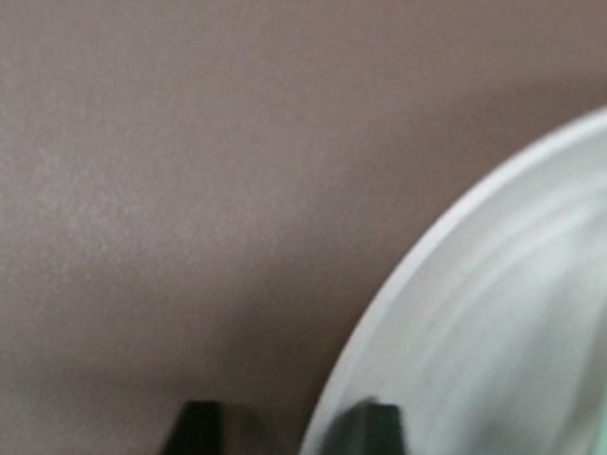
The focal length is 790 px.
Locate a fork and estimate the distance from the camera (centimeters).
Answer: There isn't a fork in this view.
